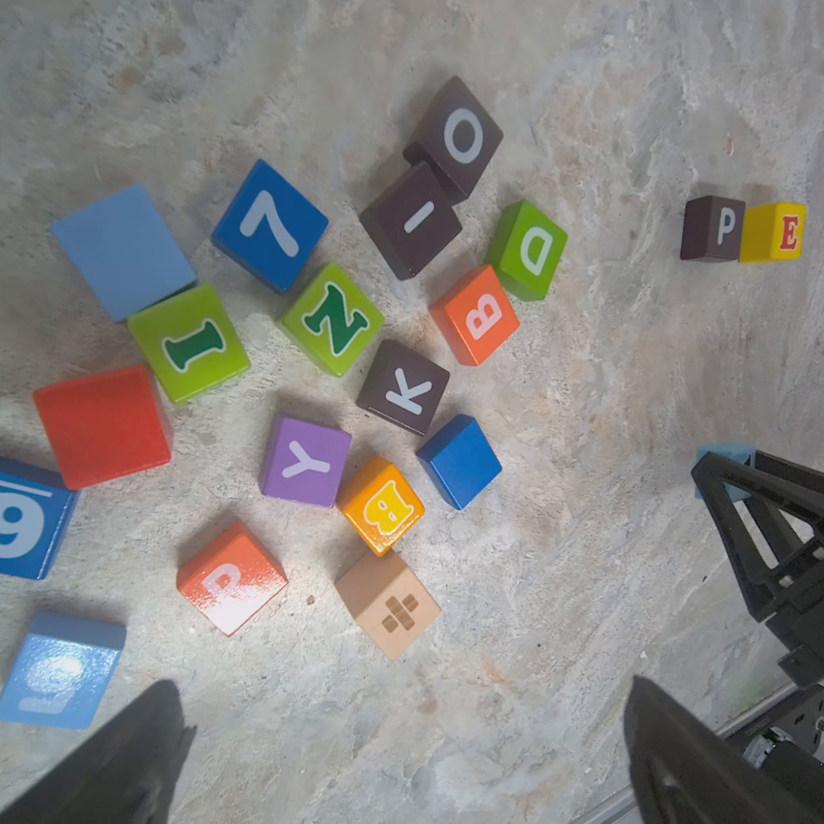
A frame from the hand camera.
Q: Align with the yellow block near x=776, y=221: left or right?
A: right
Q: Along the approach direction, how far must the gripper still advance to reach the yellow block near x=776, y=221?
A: 9 inches
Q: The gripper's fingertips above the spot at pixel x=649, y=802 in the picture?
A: yes
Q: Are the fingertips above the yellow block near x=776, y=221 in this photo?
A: no
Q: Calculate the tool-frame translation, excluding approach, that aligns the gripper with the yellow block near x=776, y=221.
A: 8 inches right, 3 inches up
